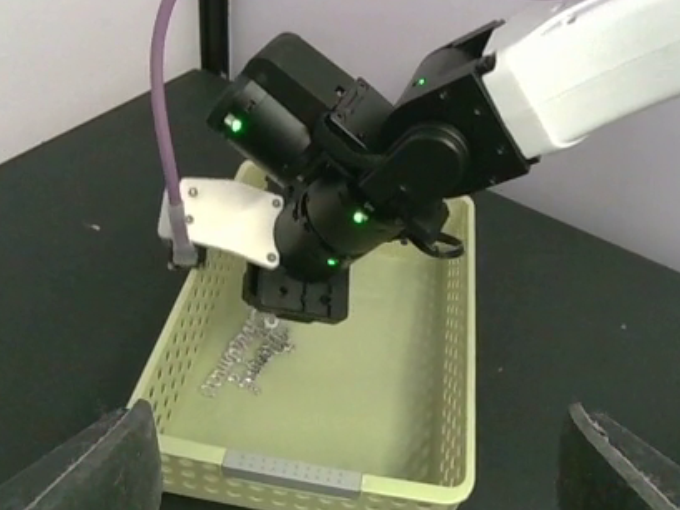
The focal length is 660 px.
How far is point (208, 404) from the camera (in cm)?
48.8
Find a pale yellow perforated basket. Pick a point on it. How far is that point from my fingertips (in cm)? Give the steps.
Where the fingertips would meet: at (359, 447), depth ≈ 9.6 cm
Pale yellow perforated basket: at (356, 437), depth ≈ 48.0 cm
Forward = object depth - fingertip depth = 48.0 - 9.6 = 38.4 cm
Right of the fingertips ≈ 0.0 cm
Down from the fingertips ≈ 12.6 cm
Distance = √(forward² + right² + down²) = √(38.4² + 0.0² + 12.6²) = 40.4 cm
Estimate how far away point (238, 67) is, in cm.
93.3
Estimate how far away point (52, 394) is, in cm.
47.9
